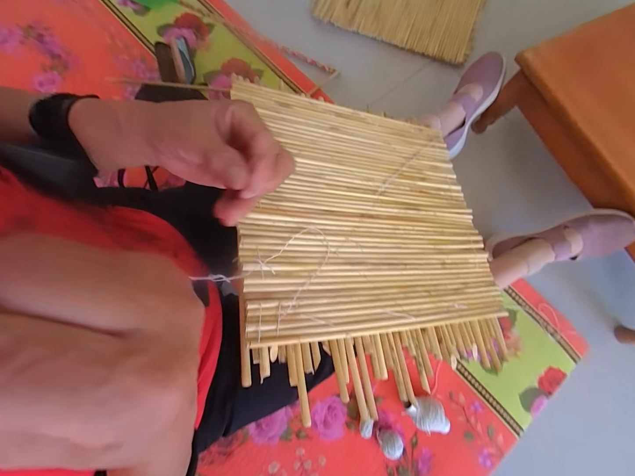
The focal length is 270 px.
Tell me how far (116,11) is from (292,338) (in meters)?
1.124

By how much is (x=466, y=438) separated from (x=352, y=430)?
0.810 feet

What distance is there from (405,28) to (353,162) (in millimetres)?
712

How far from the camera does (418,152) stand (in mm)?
569

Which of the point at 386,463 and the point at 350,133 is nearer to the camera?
the point at 350,133

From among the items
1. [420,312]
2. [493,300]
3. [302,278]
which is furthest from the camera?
[493,300]

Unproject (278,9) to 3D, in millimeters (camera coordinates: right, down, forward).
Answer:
(-131, -772, 916)

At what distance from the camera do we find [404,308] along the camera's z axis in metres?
0.399

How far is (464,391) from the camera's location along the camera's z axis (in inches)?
24.24

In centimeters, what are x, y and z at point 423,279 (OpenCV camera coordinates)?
(17.2, 6.7, 44.0)

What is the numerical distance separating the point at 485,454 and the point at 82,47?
1.506 m

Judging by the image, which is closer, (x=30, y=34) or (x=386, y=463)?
(x=386, y=463)

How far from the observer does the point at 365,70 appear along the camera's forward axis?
92.0 cm

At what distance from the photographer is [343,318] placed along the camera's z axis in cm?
35.5

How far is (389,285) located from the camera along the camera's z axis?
40.8 cm

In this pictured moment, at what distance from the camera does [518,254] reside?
56.3cm

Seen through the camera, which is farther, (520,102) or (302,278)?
(520,102)

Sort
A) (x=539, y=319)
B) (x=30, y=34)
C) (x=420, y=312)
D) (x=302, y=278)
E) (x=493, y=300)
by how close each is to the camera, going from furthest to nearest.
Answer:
(x=30, y=34)
(x=539, y=319)
(x=493, y=300)
(x=420, y=312)
(x=302, y=278)

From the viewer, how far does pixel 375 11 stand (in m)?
0.851

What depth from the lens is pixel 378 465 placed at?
23.14 inches

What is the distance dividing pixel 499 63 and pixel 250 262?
68.8cm

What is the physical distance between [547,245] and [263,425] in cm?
72.6

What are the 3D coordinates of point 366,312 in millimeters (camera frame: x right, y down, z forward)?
(67, 102, 372)
